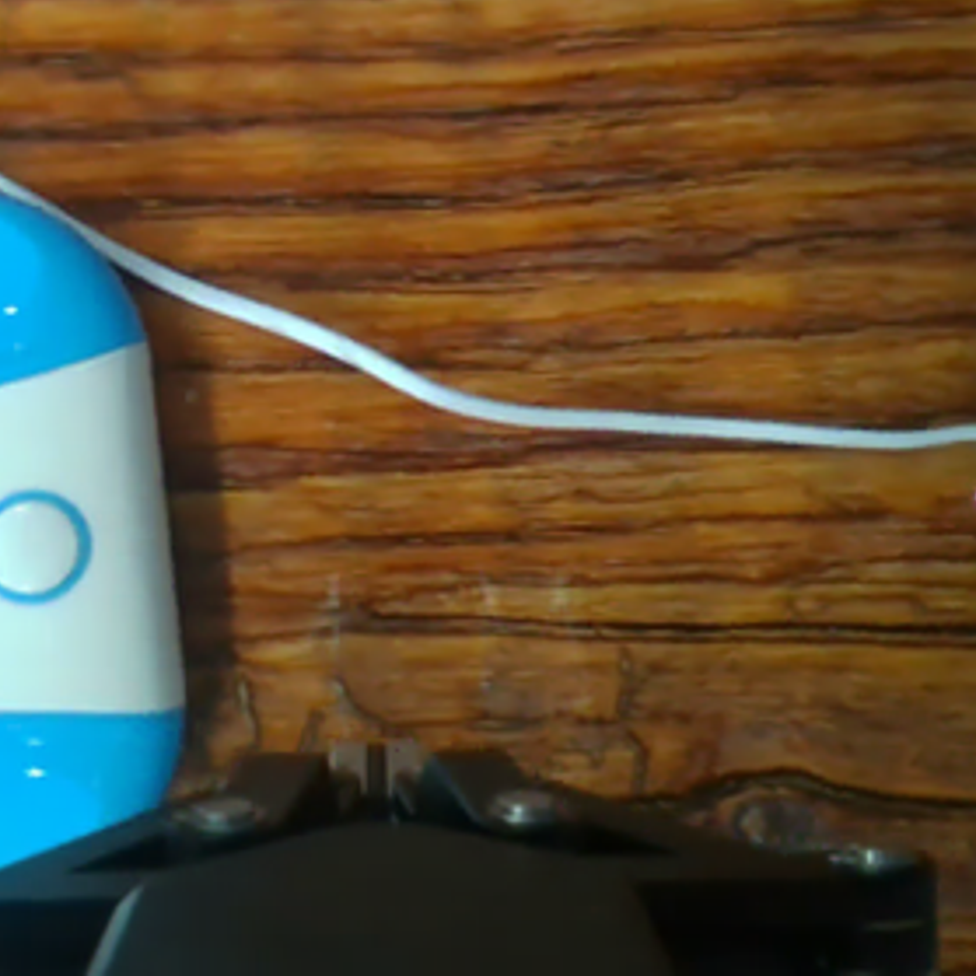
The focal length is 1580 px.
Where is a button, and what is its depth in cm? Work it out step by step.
Location: (33, 536)
Edges: (33, 491), (33, 599)
Span in the image = 599 − 491 = 108 px
Physical span ≈ 2.5 cm
Depth = focal length × physical span / span in the image = 1580 × 2.5 / 108 = 36.6 cm
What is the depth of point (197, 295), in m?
0.390
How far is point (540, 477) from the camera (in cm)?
39.1
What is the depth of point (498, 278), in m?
0.391
